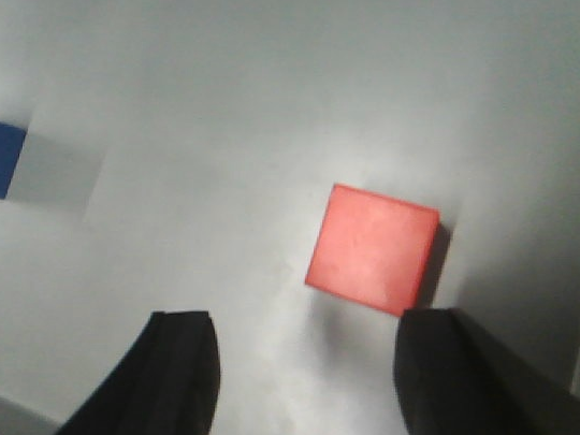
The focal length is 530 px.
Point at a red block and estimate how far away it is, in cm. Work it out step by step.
Pixel: (372, 254)
Edge pixels: (357, 301), (388, 196)
Span in the image = sqrt((388 - 357)^2 + (301 - 196)^2) = 109 px
Real span ≈ 3.4 cm
Depth = focal length * real span / span in the image = 530 * 3.4 / 109 = 16.5 cm
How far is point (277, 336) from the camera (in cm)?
21.7
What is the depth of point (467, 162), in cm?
20.4
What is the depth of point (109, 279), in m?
0.243
